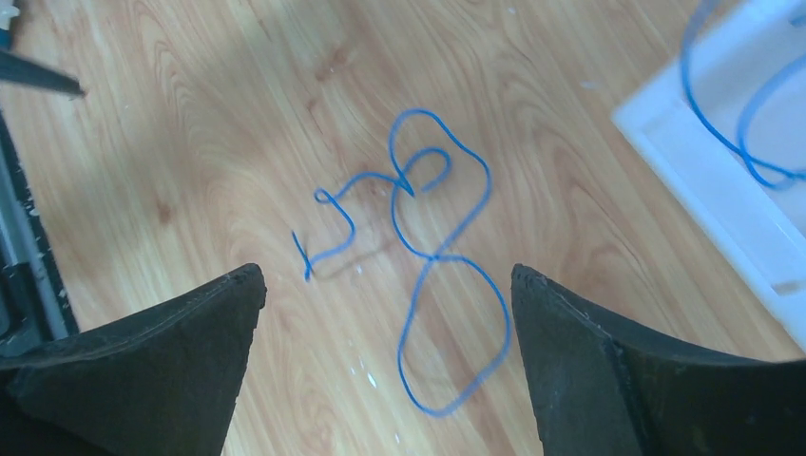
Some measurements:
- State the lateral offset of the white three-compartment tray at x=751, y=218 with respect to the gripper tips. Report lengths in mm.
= 157 right
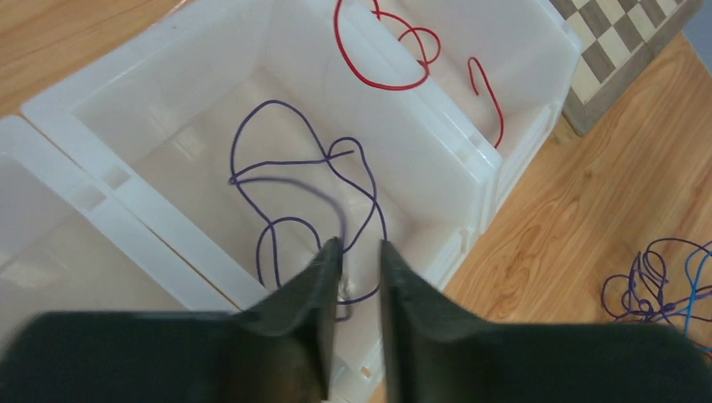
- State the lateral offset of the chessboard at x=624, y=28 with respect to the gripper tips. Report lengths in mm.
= 244 right
